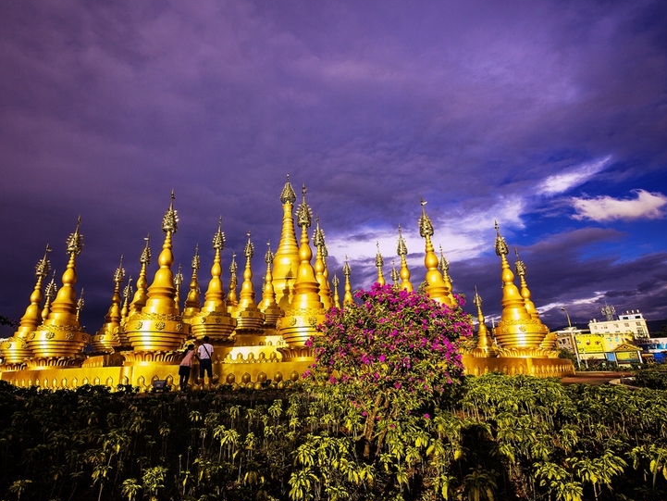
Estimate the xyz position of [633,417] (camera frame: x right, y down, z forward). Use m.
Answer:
(7.21, 4.08, 9.36)

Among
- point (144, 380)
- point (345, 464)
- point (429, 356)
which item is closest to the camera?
point (345, 464)

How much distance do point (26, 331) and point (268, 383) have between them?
16.0 metres

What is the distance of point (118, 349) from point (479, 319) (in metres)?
29.6

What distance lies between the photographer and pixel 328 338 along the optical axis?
323 inches

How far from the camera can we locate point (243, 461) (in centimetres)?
625

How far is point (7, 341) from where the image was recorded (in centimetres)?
1952

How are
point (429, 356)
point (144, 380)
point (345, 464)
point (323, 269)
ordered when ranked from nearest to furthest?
1. point (345, 464)
2. point (429, 356)
3. point (144, 380)
4. point (323, 269)

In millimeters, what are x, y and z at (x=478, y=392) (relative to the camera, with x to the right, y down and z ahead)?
(4190, 4186, 11010)

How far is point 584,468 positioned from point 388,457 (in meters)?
2.64

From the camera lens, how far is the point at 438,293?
23433mm

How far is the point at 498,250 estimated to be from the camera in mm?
26906

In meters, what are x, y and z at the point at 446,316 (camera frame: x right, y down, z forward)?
(2.52, 1.53, 8.56)

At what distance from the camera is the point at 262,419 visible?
757cm

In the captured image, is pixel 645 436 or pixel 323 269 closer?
pixel 645 436

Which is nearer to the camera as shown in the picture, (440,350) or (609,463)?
(609,463)

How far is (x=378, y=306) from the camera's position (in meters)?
8.18

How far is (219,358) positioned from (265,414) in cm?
1079

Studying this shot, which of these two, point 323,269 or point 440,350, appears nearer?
point 440,350

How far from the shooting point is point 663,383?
609 inches

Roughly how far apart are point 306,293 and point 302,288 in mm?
306

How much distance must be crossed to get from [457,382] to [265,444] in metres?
4.98

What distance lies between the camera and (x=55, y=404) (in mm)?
8195
